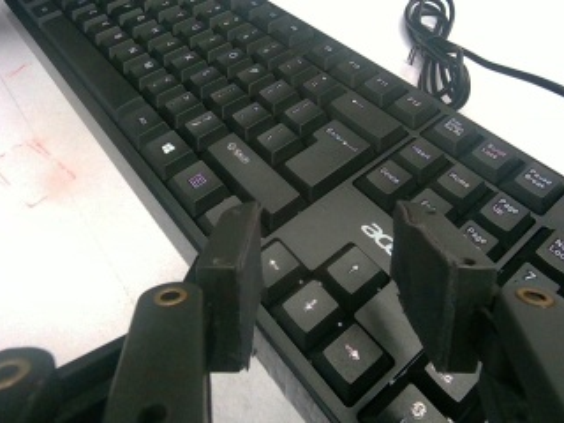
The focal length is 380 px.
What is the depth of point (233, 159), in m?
0.16
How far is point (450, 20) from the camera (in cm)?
23.8
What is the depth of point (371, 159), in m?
0.16
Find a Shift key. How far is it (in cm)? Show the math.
Location: (256, 182)
Endpoints: (238, 195), (266, 166)
Size in pixels = sqrt((266 - 238)**2 + (195 - 166)**2) = 40 px
Physical size ~ 1.6 cm
Depth = focal length * physical size / size in pixels = 380 * 1.6 / 40 = 15.2 cm
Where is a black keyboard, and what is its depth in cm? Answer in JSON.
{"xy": [245, 111], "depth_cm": 17.3}
